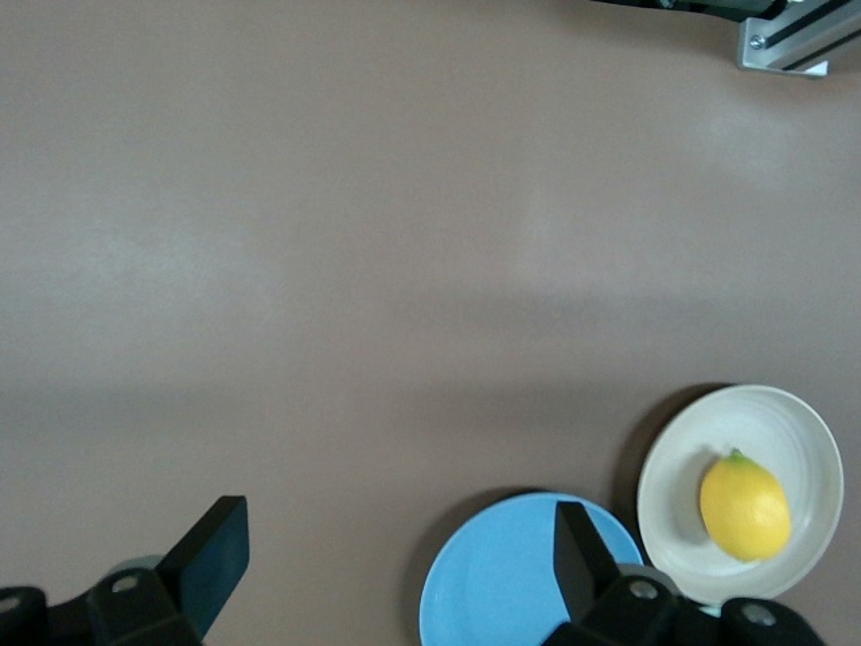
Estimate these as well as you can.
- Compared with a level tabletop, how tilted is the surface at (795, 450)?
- approximately 14 degrees
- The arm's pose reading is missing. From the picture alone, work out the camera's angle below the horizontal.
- approximately 81 degrees
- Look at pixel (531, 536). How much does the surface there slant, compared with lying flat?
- approximately 3 degrees
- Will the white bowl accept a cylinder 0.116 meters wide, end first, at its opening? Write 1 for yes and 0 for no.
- 1
